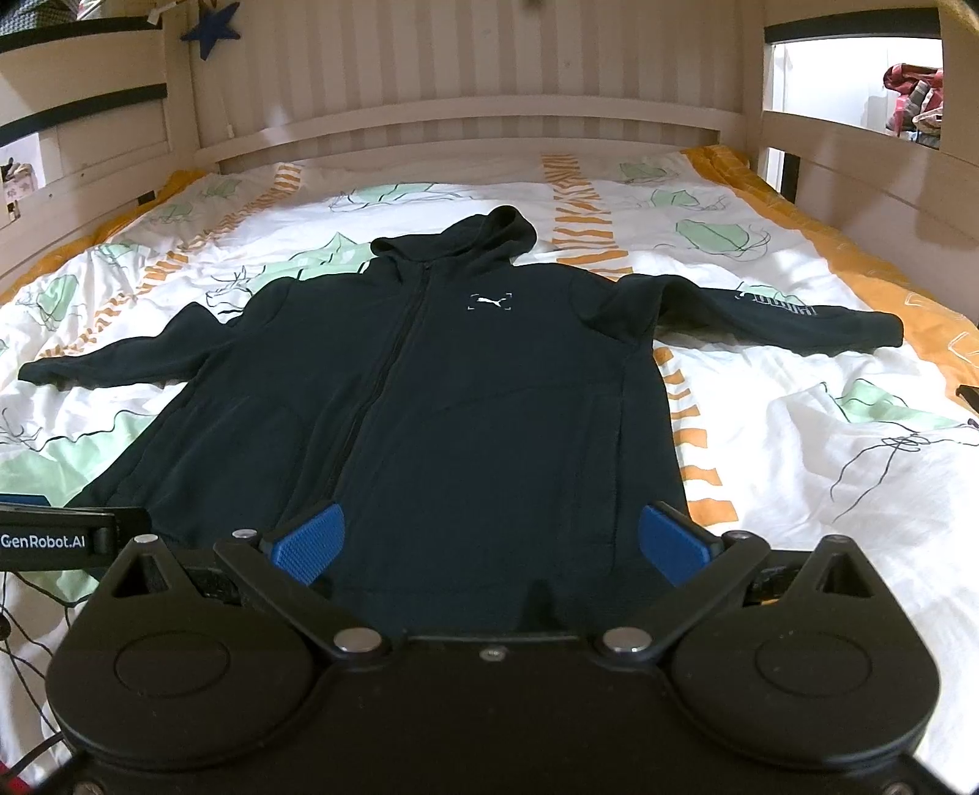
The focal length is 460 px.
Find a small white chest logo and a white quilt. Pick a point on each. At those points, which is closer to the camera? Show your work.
Small white chest logo: pixel (477, 299), depth ≈ 46.3 cm
White quilt: pixel (793, 448), depth ≈ 25.3 cm
Compare the depths: 25.3 < 46.3
Closer: white quilt
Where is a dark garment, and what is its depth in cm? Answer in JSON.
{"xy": [481, 410], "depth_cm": 31.9}
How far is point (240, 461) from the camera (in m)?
0.287
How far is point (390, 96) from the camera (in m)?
1.100
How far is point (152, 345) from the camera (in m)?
0.431
